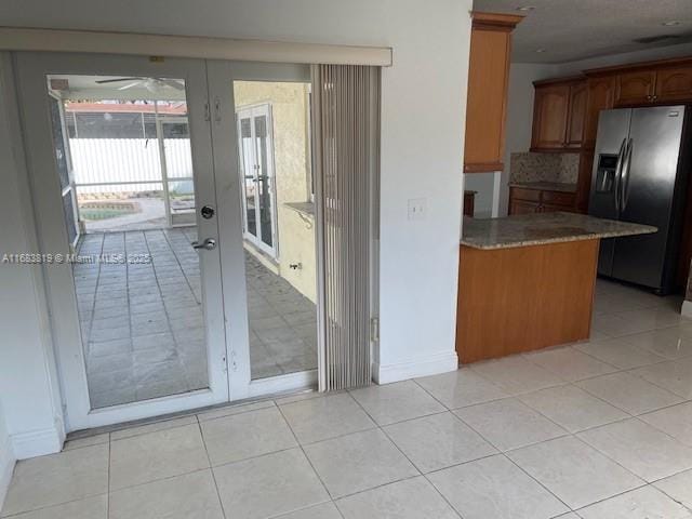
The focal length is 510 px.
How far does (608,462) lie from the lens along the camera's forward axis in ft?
7.99

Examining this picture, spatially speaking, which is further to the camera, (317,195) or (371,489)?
(317,195)

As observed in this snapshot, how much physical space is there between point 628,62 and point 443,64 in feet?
12.6

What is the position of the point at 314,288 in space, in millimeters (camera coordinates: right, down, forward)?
(-193, 173, 3074)

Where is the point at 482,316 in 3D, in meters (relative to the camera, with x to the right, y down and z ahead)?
(0.94, 0.39, 3.49)

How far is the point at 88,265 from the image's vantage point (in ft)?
8.51

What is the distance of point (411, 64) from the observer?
2875mm

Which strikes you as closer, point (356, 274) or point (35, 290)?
point (35, 290)

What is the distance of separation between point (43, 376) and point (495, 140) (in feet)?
9.40

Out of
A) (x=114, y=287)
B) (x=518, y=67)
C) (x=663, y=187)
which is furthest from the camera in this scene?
(x=518, y=67)

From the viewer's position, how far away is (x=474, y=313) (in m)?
3.46

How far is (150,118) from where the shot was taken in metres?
2.58

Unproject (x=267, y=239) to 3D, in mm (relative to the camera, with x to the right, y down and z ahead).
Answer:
(-462, -118, 2990)

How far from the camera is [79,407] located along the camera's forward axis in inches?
105

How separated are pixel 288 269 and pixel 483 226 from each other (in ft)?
5.02

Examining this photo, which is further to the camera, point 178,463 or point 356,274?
point 356,274

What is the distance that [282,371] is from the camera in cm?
313

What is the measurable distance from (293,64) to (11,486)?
2.44 m

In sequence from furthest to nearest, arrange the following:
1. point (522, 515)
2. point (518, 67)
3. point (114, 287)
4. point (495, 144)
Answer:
point (518, 67) → point (495, 144) → point (114, 287) → point (522, 515)

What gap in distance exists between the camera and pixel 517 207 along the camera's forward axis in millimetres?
6520

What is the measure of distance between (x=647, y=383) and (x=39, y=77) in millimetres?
3783

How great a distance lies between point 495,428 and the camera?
273cm

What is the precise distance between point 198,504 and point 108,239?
1386mm
